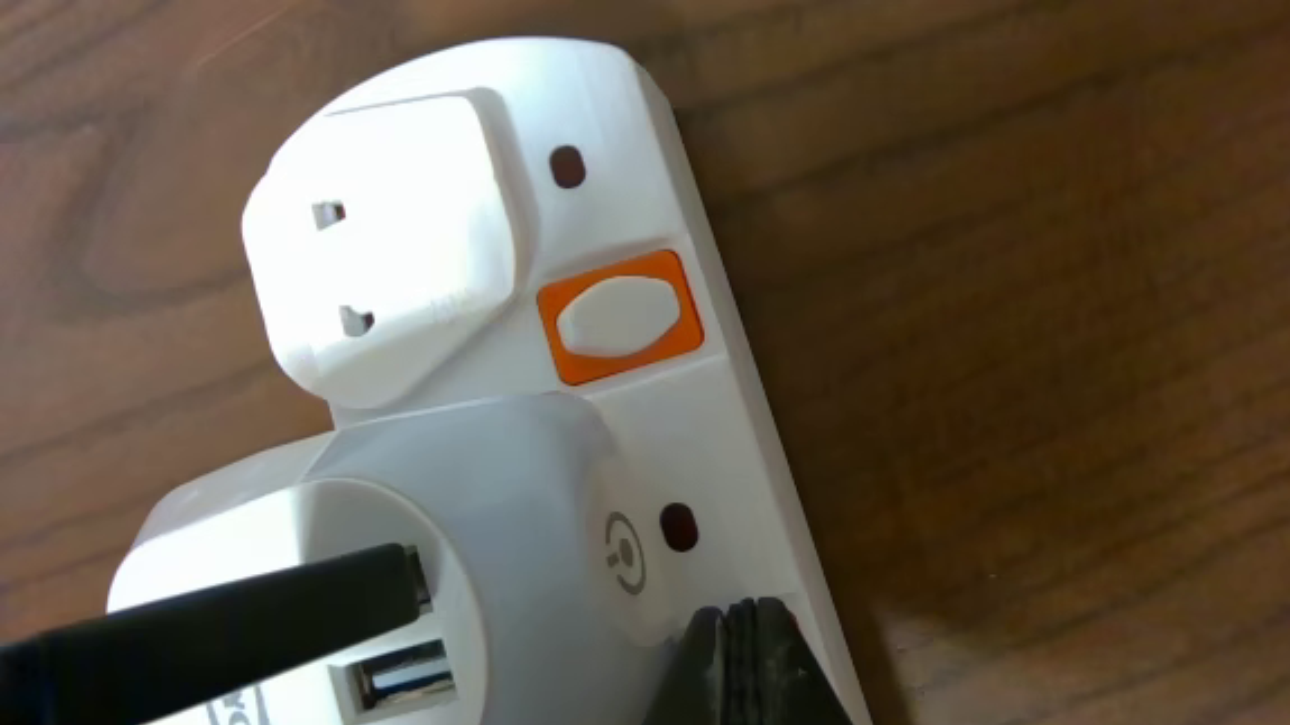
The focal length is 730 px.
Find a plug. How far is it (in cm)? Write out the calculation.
Location: (382, 225)
Endpoints: (351, 111), (419, 383)
Span in pixels = √((419 - 351)² + (383 - 111)²) = 280 px
Real span ≈ 4.2 cm
Depth = focal length · real span / span in pixels = 730 · 4.2 / 280 = 10.9 cm
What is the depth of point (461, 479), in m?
0.076
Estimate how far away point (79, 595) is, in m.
0.164
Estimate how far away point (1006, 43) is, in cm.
11.0
